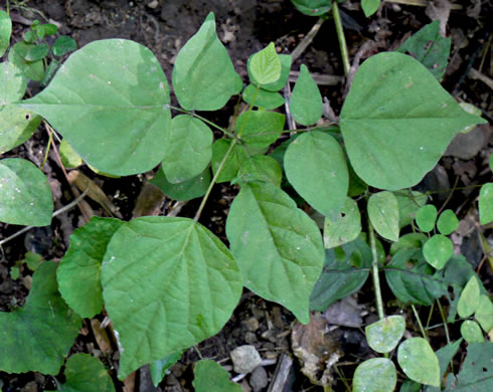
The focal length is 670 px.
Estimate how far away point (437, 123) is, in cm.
31.8
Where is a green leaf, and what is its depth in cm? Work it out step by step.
Pixel: (165, 286)
Opposite edges: (121, 379), (195, 222)
Size in pixels = sqrt((195 - 121)^2 + (379 - 222)^2) = 174 px
Actual size: about 7.9 cm
Distance from the camera = focal length * actual size / size in pixels = 670 * 7.9 / 174 = 30.4 cm
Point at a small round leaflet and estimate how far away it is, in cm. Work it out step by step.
Pixel: (419, 361)
Opposite edges: (404, 341), (437, 386)
Size in pixels = sqrt((437 - 404)^2 + (386 - 341)^2) = 56 px
Actual size: about 3.0 cm
Distance from the camera = focal length * actual size / size in pixels = 670 * 3.0 / 56 = 35.9 cm
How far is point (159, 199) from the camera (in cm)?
38.1
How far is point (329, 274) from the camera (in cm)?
37.3
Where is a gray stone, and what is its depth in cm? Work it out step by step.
Pixel: (244, 359)
Opposite edges: (232, 363), (258, 354)
Size in pixels = sqrt((258 - 232)^2 + (363 - 354)^2) = 28 px
Actual size: about 1.5 cm
Distance from the camera = focal length * actual size / size in pixels = 670 * 1.5 / 28 = 35.9 cm
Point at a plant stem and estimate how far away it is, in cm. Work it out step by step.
Pixel: (375, 272)
Opposite edges: (368, 220), (380, 319)
Size in pixels = sqrt((380 - 368)^2 + (319 - 220)^2) = 100 px
Actual size: about 5.6 cm
Distance from the camera = focal length * actual size / size in pixels = 670 * 5.6 / 100 = 37.5 cm
